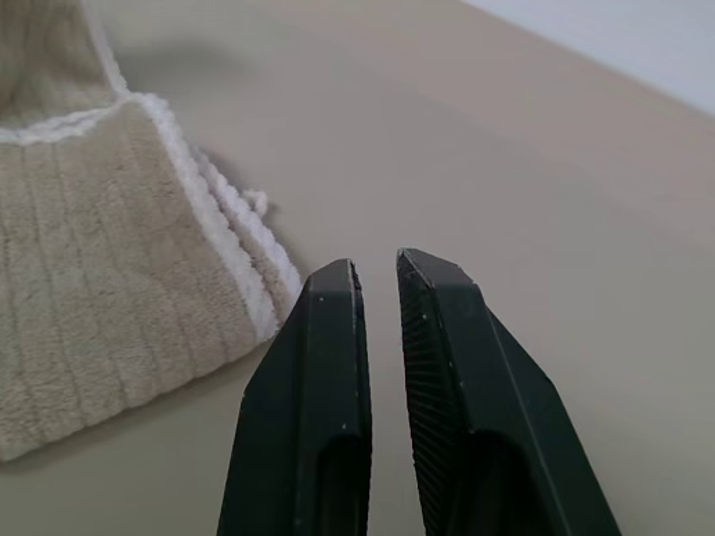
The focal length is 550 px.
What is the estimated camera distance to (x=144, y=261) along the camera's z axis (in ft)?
0.56

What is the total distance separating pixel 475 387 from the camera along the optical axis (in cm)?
6.4

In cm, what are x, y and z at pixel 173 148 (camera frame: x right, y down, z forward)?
(-6.7, -4.4, 19.4)

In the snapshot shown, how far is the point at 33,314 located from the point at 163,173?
0.208 feet

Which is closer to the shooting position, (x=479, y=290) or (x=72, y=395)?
(x=479, y=290)

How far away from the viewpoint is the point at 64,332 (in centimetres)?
15.5

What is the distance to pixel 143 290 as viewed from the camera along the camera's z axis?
16.5 cm

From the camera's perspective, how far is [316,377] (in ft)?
0.21

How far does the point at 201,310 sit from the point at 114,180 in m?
0.06

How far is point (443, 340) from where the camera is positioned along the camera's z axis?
0.228 feet

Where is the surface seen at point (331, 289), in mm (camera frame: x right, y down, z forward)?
(-4, 3, 77)

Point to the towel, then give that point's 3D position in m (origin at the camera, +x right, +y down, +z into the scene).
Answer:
[67, 288], at (-0.089, 0.006, 0.161)

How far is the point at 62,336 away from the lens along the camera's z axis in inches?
6.07

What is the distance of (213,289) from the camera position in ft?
0.56

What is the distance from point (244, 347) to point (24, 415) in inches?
2.49

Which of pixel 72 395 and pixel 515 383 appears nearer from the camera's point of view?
pixel 515 383
